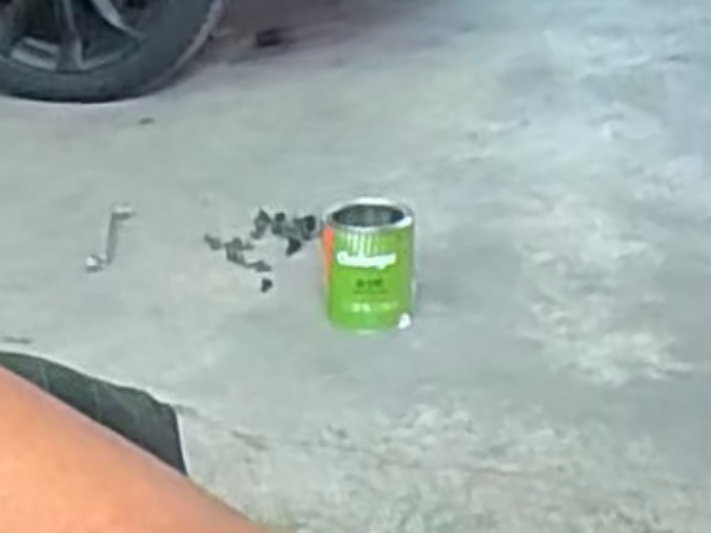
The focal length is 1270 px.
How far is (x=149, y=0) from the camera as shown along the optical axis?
8.802 feet

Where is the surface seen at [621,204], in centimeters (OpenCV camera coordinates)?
(38.9, -9.2, 190.9)

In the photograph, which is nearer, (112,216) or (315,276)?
(315,276)

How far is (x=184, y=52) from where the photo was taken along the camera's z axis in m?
2.721

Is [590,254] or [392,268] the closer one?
[392,268]

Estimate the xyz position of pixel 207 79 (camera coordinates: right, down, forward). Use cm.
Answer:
(-32.6, -41.2, 276.7)

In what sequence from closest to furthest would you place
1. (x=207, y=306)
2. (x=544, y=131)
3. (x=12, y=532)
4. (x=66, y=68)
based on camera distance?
1. (x=12, y=532)
2. (x=207, y=306)
3. (x=544, y=131)
4. (x=66, y=68)

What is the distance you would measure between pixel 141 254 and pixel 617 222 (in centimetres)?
67.7

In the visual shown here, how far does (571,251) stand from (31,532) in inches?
60.62

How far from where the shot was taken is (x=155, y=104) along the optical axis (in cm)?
263.6

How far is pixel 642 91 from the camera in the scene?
247.4 cm

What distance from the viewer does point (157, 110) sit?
8.563ft

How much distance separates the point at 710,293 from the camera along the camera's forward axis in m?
1.606

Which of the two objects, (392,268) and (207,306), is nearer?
(392,268)

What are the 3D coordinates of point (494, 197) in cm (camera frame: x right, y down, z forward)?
(21.7, -11.0, 201.8)

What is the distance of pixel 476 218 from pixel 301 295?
393mm

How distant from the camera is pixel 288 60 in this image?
9.585 feet

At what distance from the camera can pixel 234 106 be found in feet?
8.447

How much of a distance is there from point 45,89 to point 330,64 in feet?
2.151

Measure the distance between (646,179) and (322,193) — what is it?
0.499 m

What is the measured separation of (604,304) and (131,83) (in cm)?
148.3

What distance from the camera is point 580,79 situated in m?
2.556

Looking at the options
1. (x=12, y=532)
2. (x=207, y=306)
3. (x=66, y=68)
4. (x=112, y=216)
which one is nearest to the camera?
(x=12, y=532)
